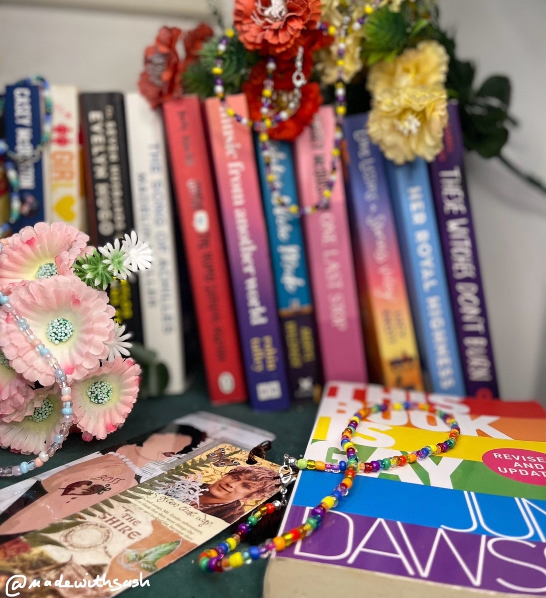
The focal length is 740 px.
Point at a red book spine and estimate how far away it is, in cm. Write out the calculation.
Position in the image: (203, 251)
Opposite edges: (179, 100), (230, 402)
Size in pixels = sqrt((230 - 179)^2 + (402 - 100)^2) = 306 px
Actual size ≈ 20.1 cm
Distance from the camera = focal length * actual size / size in pixels = 740 * 20.1 / 306 = 48.6 cm
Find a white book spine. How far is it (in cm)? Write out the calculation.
Position in the image: (156, 236)
Opposite edges: (139, 95), (172, 391)
Size in pixels = sqrt((172 - 139)^2 + (391 - 95)^2) = 298 px
Actual size ≈ 19.9 cm
Distance from the camera = focal length * actual size / size in pixels = 740 * 19.9 / 298 = 49.4 cm
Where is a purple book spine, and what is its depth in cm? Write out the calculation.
Position in the image: (462, 262)
Opposite edges: (450, 102), (481, 396)
Size in pixels = sqrt((481 - 450)^2 + (396 - 102)^2) = 296 px
Actual size ≈ 19.4 cm
Distance from the camera = focal length * actual size / size in pixels = 740 * 19.4 / 296 = 48.5 cm
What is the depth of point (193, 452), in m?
0.406
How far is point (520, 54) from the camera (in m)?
0.525
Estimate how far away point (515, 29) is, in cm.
52.5
